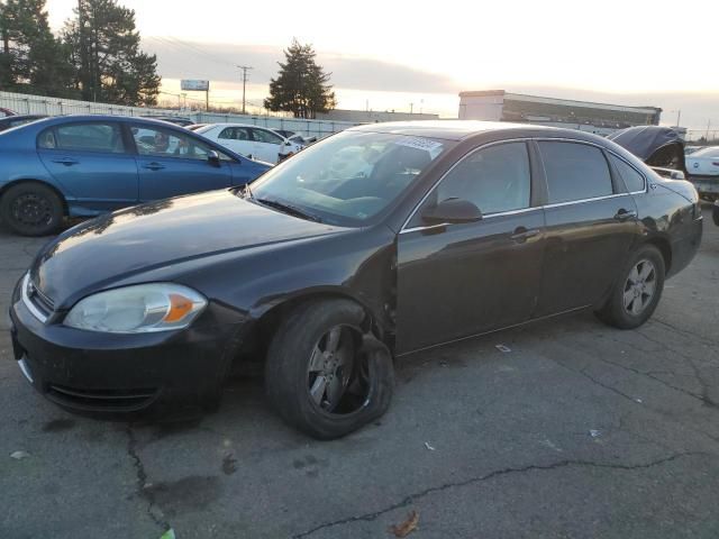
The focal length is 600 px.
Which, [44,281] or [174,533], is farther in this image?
[44,281]

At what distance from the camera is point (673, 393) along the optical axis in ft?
12.5

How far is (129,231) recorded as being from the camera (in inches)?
128

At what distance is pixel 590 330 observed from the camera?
4832 millimetres

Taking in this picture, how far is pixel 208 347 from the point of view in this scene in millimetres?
2689

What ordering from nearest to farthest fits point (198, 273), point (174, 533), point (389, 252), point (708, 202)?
point (174, 533) → point (198, 273) → point (389, 252) → point (708, 202)

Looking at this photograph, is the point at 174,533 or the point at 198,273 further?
the point at 198,273

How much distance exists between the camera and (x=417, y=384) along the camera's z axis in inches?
145

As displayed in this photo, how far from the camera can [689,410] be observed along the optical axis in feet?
11.8

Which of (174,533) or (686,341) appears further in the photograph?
(686,341)

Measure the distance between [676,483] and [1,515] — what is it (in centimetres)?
292

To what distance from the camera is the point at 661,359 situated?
171 inches

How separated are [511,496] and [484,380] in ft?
3.95

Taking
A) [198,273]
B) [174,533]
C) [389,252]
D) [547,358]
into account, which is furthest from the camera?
[547,358]

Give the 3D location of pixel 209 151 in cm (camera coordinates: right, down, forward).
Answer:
(-191, -151, 769)

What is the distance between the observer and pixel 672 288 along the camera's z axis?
255 inches

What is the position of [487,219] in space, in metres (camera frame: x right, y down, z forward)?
(0.77, -0.30, 3.65)

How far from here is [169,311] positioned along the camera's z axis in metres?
2.63

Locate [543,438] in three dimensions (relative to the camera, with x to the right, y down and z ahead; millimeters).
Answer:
(963, 886, 3160)

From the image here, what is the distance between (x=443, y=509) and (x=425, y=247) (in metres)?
1.38

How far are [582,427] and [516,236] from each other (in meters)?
1.18

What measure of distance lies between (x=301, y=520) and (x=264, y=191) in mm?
2242

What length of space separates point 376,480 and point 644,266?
10.3 ft
